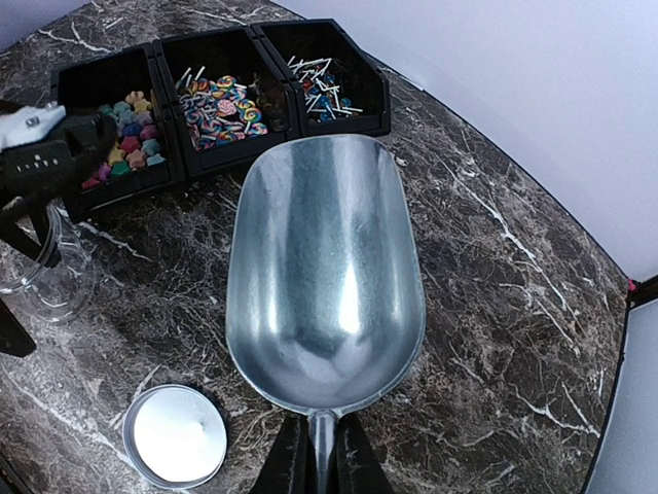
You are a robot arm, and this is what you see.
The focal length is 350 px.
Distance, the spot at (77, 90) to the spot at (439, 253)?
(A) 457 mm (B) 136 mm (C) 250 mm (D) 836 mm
(A) 457 mm
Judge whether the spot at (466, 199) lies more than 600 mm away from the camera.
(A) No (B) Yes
(A) No
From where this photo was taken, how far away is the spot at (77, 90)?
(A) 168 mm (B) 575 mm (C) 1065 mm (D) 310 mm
(D) 310 mm
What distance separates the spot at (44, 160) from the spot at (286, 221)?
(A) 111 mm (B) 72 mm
(A) 111 mm
